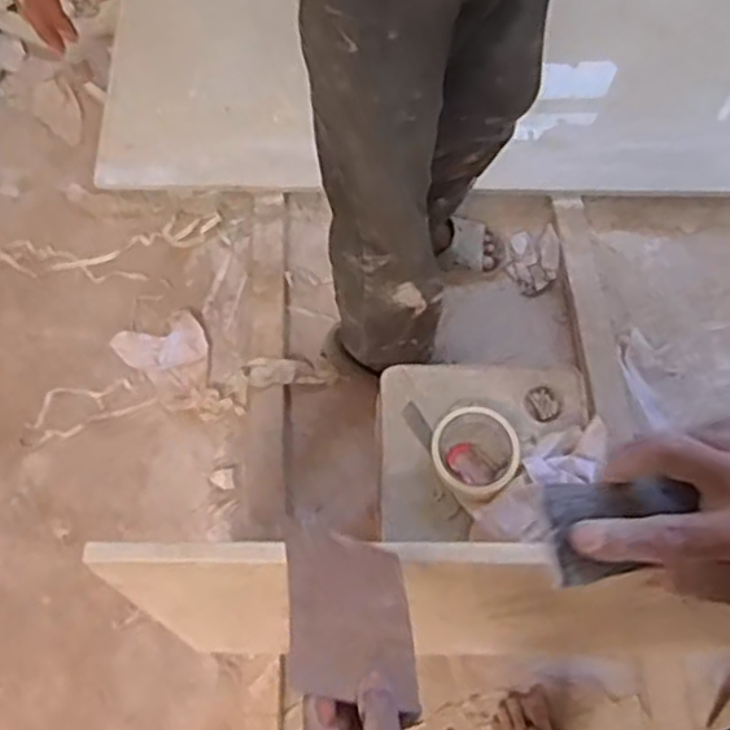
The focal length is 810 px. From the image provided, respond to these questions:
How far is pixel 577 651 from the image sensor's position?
1.304 m

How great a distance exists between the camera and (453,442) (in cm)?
91.6

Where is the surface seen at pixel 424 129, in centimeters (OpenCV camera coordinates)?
(6.9, -28.0, 92.8)

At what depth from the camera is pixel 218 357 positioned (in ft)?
4.757

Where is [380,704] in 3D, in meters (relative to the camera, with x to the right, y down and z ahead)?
(0.008, 0.204, 0.518)

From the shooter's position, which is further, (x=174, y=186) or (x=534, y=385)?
(x=174, y=186)

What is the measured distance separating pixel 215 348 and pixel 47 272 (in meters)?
0.364

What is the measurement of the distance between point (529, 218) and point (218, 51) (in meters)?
0.729

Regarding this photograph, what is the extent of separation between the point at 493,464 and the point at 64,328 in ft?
3.026

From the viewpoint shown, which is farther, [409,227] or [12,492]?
[12,492]

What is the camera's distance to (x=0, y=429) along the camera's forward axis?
1.410 m

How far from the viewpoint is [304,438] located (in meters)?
1.406

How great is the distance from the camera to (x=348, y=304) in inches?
48.93

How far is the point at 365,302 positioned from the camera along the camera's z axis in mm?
1189

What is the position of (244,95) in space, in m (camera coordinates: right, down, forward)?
(-0.245, -0.548, 1.572)

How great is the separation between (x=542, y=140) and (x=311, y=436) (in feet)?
2.369

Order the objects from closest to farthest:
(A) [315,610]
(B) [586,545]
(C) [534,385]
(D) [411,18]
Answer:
1. (B) [586,545]
2. (A) [315,610]
3. (D) [411,18]
4. (C) [534,385]

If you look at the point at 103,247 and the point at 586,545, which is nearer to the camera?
the point at 586,545

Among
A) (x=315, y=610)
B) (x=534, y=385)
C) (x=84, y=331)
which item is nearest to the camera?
(x=315, y=610)

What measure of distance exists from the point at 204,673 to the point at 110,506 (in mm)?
309

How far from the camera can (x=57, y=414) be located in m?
1.425

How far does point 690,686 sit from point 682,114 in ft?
3.390

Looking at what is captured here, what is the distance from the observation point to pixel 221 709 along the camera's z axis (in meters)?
1.289
